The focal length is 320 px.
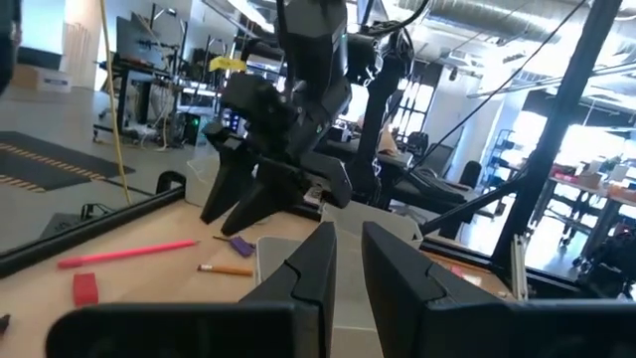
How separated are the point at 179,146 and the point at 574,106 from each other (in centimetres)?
486.3

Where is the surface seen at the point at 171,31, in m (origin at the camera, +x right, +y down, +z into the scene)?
(-2.227, -2.249, 4.764)

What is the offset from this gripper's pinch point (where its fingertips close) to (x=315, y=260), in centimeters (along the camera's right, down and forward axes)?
(-1.1, -0.1, -3.4)

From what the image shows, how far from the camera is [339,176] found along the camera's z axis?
27.5cm

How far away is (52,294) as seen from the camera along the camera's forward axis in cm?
33.8

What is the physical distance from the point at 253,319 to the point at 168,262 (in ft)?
1.561

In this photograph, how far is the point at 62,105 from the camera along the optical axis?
482.0 cm

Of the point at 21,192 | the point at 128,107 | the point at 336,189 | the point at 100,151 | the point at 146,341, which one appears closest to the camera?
the point at 146,341

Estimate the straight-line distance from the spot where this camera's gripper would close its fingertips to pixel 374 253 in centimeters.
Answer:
2.2

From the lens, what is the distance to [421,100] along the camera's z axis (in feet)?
15.579

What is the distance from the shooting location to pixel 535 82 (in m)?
4.322

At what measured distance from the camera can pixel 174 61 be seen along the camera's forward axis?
14.895 feet

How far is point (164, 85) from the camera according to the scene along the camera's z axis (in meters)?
4.312

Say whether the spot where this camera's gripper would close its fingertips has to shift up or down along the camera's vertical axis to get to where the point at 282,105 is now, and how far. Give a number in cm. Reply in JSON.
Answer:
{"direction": "up", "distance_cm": 8.6}

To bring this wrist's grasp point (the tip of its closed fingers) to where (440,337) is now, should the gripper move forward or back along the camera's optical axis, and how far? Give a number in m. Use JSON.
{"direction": "back", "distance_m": 0.057}

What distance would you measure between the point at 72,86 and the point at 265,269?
19.334 feet

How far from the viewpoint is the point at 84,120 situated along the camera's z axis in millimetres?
4506

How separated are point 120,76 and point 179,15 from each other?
145.9 centimetres

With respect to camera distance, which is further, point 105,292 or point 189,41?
point 189,41

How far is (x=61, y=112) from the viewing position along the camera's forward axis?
14.965ft

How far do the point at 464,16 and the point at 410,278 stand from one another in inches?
202.99

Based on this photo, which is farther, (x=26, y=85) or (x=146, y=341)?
(x=26, y=85)

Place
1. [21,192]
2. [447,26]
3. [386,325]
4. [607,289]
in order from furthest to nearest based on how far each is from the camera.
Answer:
[447,26] → [21,192] → [607,289] → [386,325]

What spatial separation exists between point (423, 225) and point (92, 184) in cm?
296.3

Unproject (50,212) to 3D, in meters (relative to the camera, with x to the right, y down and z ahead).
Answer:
(-1.818, 0.203, 2.140)

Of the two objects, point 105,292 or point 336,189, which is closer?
point 336,189

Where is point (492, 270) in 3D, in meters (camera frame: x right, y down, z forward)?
(0.403, 0.208, 0.749)
